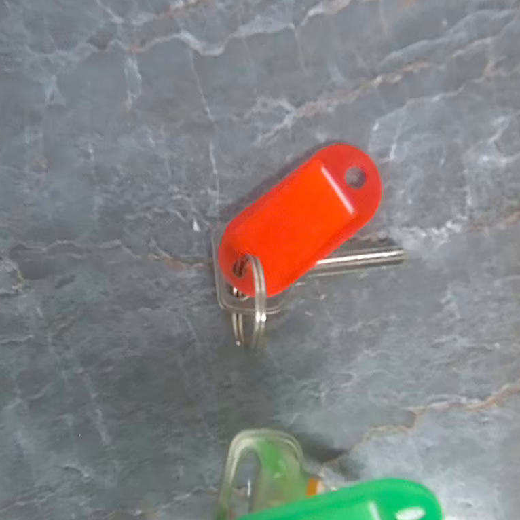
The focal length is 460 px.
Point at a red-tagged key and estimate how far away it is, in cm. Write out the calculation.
Location: (312, 211)
Edges: (227, 280), (372, 161)
Size in the image = √((372 - 227)² + (280 - 161)²) = 188 px
Real size ≈ 5.0 cm
Depth = focal length × real size / size in the image = 460 × 5.0 / 188 = 12.2 cm
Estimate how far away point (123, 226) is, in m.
0.12
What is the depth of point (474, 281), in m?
0.13
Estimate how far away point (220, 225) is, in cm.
12.3
